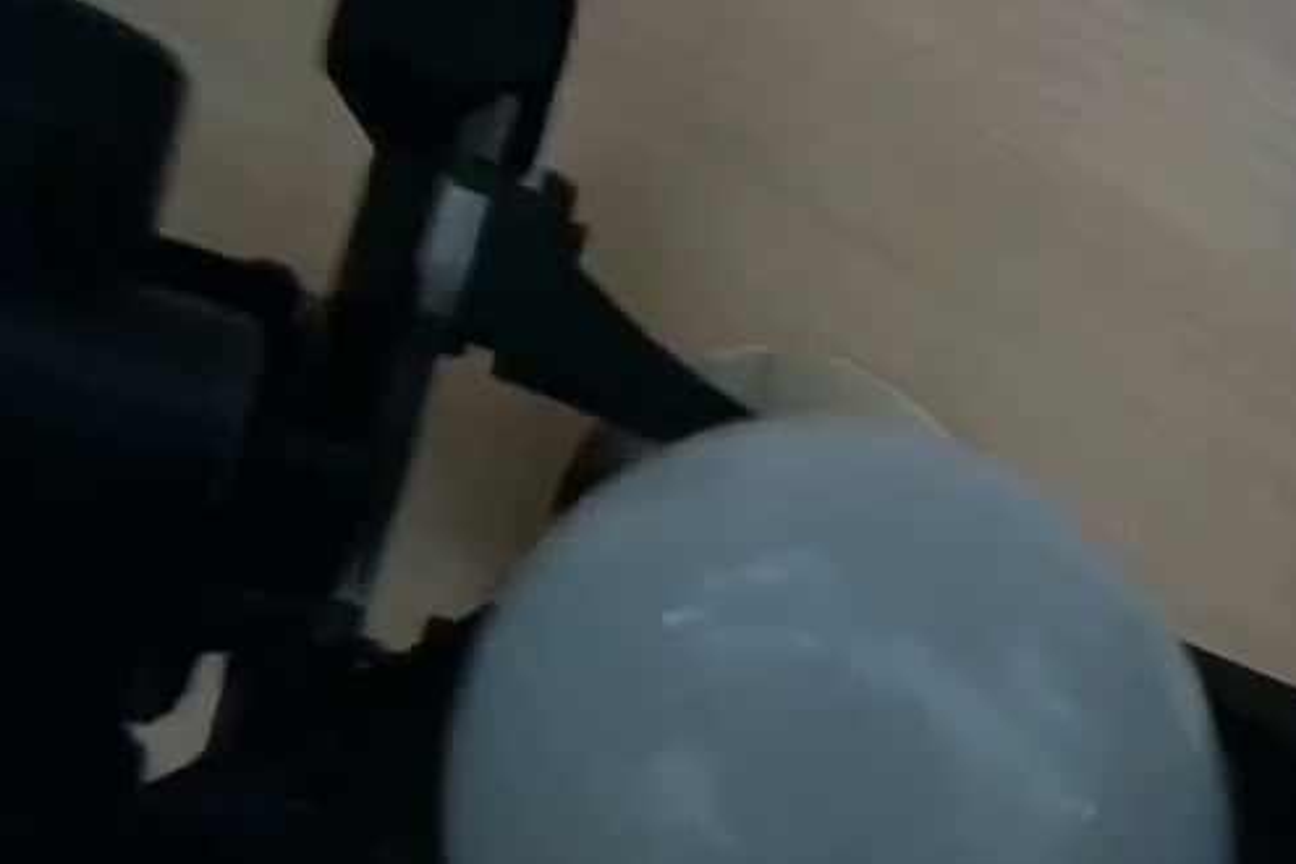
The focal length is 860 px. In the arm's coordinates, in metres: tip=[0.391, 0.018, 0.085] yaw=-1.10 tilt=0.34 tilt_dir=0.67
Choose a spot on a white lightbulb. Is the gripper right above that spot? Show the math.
White lightbulb: at (828, 718)
Where the gripper would land: (792, 617)
Error right in the picture ≈ 0.002 m
Error up in the picture ≈ 0.001 m
Picture right, in the arm's axes = (cos(yaw), sin(yaw)) = (cos(-1.10), sin(-1.10)) = (0.454, -0.891)
Picture up, in the arm's axes = (-sin(yaw), cos(yaw)) = (0.891, 0.454)
Move = error right × picture right + error up × picture up = 0.002 × (0.454, -0.891) + 0.001 × (0.891, 0.454) = (0.002, -0.001) m
Target = tip + move = (0.391, 0.018) + (0.002, -0.001) = (0.393, 0.017) m
Length of the move = √(0.002² + (-0.001)²) = 0.002 m
Lined up (within 0.02 m)? 0.002 < 0.02, so yes
